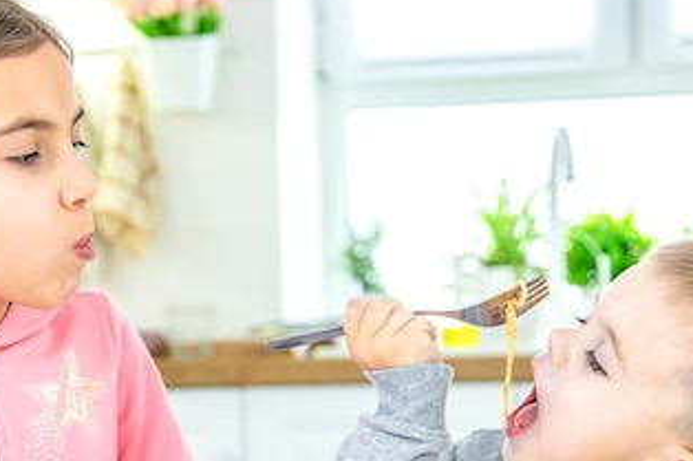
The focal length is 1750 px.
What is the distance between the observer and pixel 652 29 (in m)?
3.67

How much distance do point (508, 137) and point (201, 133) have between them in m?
0.67

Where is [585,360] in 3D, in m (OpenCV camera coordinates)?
(0.19, 0.10, 1.36)

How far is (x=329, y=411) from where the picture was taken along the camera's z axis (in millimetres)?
2710

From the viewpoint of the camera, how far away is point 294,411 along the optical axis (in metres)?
2.73

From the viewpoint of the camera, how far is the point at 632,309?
1337 mm

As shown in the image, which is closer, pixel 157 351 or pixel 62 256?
pixel 62 256

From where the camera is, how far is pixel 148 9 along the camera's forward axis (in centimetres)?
348

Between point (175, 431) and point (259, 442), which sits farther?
point (259, 442)

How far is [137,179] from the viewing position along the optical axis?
3453 mm

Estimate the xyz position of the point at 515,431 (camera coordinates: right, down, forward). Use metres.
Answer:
(0.13, 0.16, 1.38)

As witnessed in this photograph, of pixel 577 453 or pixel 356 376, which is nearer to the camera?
pixel 577 453

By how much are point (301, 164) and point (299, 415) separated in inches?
41.4

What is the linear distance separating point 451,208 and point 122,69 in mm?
765

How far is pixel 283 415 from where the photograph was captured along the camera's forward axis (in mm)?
2733

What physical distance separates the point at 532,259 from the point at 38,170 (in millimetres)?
2277

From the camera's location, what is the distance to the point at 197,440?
9.08ft

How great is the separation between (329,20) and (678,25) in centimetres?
74

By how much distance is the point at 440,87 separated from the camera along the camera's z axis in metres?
3.78

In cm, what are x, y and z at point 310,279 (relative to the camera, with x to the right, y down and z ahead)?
(-8, 10, 371)

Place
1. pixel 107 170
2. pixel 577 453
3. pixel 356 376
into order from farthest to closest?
1. pixel 107 170
2. pixel 356 376
3. pixel 577 453

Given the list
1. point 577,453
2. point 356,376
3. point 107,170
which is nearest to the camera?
point 577,453

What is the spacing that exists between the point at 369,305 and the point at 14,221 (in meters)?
0.28
